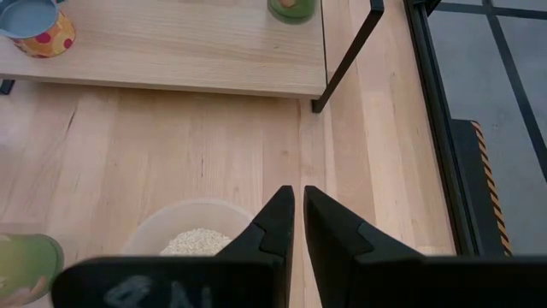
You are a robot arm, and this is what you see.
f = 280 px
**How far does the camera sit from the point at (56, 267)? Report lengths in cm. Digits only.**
27.8

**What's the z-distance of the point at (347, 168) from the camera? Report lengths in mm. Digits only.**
362

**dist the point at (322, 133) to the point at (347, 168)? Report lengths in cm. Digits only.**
5.8

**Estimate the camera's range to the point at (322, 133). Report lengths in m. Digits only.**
0.374

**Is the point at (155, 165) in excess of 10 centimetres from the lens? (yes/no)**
Yes.

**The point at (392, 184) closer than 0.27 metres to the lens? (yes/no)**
No.

